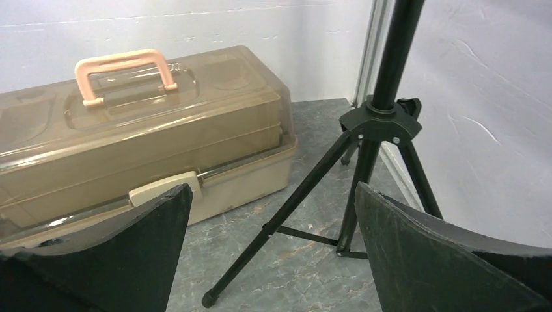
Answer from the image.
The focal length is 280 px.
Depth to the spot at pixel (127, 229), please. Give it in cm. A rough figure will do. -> around 9 centimeters
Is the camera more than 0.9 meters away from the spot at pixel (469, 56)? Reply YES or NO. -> NO
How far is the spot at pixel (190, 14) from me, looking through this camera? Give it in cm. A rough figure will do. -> around 58 centimeters
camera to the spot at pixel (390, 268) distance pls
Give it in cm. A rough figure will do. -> around 10 centimeters
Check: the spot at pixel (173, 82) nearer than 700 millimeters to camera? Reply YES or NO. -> YES
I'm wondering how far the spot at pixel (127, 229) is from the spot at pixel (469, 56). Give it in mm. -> around 486 millimeters
